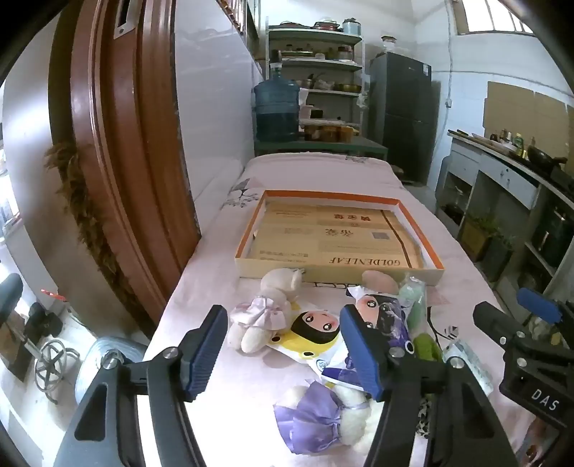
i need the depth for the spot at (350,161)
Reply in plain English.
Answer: Roughly 742mm from the viewpoint.
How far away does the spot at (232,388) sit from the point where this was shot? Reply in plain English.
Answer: The spot at (232,388) sits about 177mm away.
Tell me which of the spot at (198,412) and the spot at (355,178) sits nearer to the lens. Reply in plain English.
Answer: The spot at (198,412) is closer.
